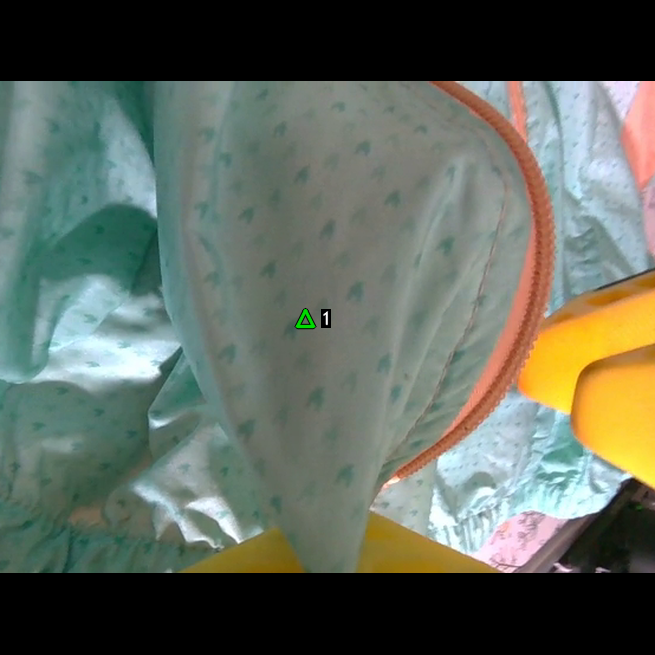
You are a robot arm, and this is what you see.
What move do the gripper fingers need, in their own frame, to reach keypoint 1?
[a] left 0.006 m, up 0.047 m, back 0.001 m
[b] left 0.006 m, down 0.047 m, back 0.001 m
[a] left 0.006 m, up 0.047 m, back 0.001 m
